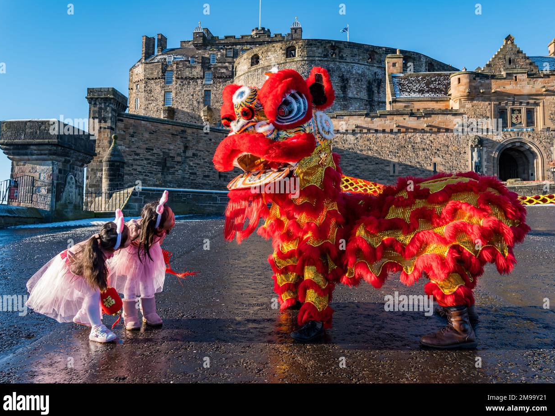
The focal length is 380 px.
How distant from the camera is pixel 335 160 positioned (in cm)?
307

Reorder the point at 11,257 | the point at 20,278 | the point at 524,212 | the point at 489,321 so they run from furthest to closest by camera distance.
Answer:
the point at 11,257, the point at 20,278, the point at 489,321, the point at 524,212

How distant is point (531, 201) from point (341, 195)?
1297 millimetres

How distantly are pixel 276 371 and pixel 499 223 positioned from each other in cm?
159

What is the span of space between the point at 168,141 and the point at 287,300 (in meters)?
25.1

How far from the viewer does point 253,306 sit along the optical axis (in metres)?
3.45

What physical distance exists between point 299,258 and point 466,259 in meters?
1.09

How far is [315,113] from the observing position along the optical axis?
294 centimetres

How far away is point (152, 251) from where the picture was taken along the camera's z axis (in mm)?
3000

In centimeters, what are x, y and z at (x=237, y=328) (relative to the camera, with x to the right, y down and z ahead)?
(-30, 91, 286)

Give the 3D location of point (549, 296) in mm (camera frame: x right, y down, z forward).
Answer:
(2715, 882, 3791)

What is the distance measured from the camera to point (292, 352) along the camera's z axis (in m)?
2.39

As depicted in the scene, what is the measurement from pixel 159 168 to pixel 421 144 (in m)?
20.5

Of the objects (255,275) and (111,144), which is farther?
(111,144)

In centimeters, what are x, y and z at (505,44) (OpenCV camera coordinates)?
(1997, -1433, 3320)

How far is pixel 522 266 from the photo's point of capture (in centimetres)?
534

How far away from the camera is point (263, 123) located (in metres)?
2.71

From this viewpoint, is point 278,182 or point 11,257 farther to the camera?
point 11,257

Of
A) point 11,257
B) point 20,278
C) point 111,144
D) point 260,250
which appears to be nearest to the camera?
point 20,278

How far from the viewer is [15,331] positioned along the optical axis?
285cm

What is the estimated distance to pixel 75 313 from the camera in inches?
106

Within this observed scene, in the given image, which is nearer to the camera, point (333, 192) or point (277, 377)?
point (277, 377)

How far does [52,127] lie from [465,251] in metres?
11.2
